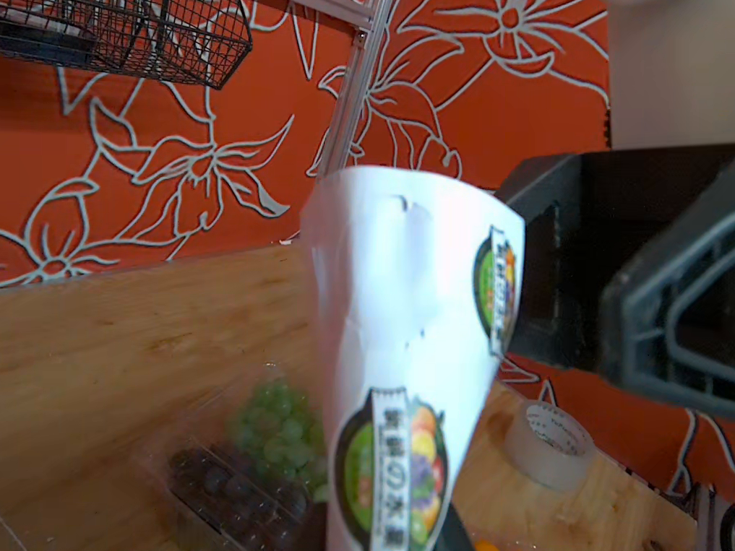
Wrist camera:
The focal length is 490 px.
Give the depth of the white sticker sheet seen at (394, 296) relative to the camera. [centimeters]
Roughly 7.5 cm.

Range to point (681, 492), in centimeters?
Roughly 69.7 cm.

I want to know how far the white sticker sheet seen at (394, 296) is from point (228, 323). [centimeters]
Roughly 58.8 cm.

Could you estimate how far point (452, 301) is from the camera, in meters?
Roughly 0.077 m.

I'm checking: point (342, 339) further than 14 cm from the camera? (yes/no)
No.

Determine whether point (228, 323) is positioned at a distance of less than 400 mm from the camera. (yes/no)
No.

